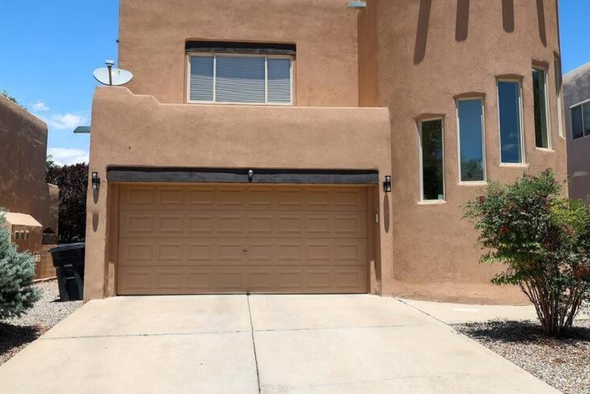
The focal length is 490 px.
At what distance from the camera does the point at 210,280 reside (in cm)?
1010

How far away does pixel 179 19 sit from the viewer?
39.1 feet

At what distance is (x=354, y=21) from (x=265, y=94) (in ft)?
9.74

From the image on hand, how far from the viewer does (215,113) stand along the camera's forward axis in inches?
398

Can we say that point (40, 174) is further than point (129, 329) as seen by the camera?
Yes

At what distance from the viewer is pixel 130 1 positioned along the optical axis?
38.7 feet

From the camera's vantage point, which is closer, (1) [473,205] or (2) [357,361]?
(2) [357,361]

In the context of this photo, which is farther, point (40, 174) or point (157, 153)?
point (40, 174)

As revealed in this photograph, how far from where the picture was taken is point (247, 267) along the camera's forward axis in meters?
10.2

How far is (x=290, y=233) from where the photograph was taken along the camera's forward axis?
10.4m

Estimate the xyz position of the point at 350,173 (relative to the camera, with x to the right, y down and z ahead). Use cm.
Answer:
(115, -50, 1035)

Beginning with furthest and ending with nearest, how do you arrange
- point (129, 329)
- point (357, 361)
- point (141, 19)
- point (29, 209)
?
point (29, 209) > point (141, 19) > point (129, 329) > point (357, 361)

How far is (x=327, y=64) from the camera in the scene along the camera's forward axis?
12.4 meters

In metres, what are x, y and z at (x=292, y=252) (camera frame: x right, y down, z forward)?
(-0.07, 1.18, 10.37)

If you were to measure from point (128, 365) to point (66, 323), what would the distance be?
8.37ft

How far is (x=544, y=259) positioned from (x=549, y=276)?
0.27 meters

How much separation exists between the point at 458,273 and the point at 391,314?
2.07m

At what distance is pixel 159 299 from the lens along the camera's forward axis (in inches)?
376

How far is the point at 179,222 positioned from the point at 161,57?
4.36 meters

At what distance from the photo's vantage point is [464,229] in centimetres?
980

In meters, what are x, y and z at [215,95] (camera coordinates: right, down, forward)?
(-1.98, -2.52, 11.98)

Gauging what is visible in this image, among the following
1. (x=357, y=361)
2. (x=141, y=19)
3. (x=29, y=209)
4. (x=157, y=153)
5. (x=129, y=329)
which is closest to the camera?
(x=357, y=361)

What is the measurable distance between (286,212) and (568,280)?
5.37 meters
